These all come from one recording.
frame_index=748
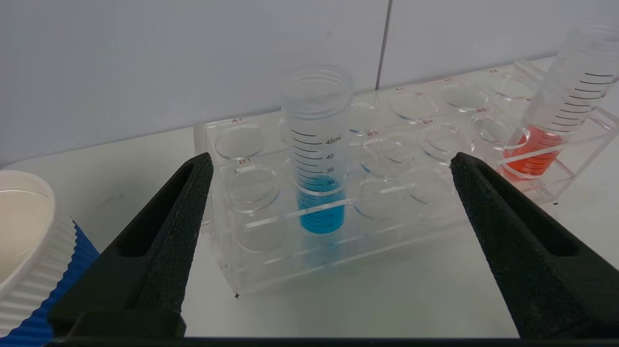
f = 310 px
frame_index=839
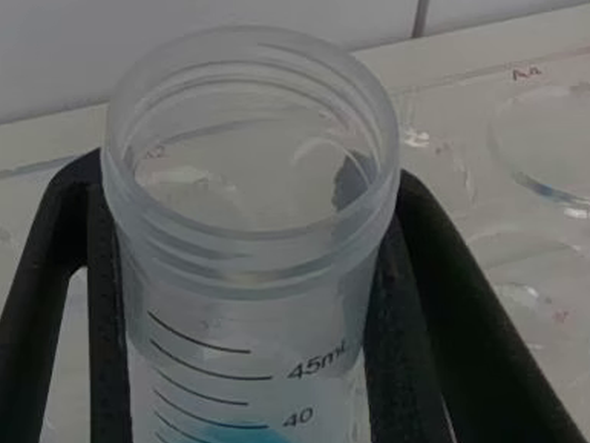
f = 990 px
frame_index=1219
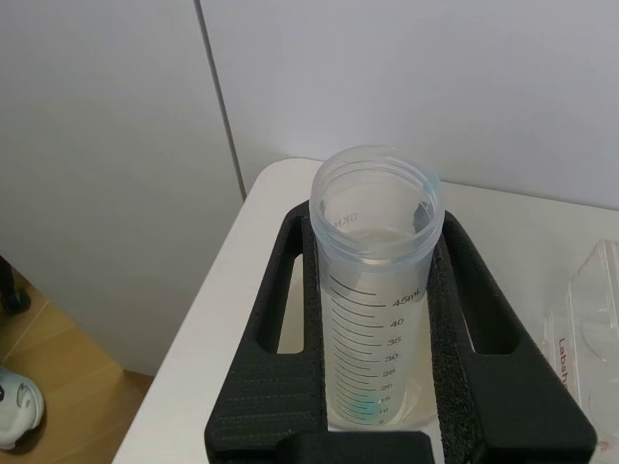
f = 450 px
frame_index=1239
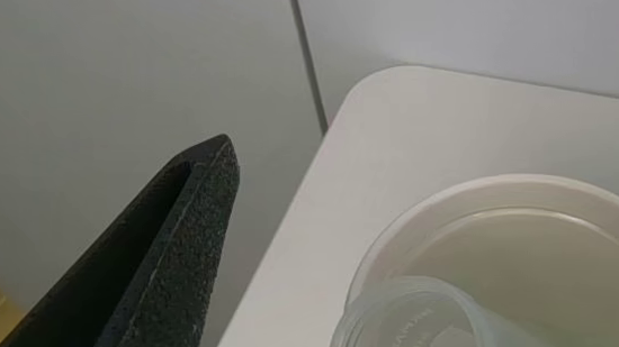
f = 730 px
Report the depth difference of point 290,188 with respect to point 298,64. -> About 95 millimeters.
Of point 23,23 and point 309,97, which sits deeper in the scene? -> Point 23,23.
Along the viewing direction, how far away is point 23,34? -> About 465 millimeters.
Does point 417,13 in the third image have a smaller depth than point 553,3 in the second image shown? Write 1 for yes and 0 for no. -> 1
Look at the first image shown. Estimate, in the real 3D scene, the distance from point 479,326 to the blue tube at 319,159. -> About 147 millimeters.
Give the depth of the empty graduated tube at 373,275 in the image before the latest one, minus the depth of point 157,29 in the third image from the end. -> -165 millimeters.
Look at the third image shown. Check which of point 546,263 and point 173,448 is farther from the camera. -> Point 546,263.
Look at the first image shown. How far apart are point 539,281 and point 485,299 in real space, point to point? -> About 146 millimeters.
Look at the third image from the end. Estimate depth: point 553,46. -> About 317 millimeters.
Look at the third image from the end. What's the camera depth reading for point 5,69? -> About 264 millimeters.
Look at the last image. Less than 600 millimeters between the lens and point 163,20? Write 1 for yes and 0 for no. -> 1
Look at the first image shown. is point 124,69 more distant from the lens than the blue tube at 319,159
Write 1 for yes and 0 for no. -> 1
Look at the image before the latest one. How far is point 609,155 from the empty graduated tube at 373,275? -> About 236 millimeters.
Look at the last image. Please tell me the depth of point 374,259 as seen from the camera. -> About 186 millimeters.
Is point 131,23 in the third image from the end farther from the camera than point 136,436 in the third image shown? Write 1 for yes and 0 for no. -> 1
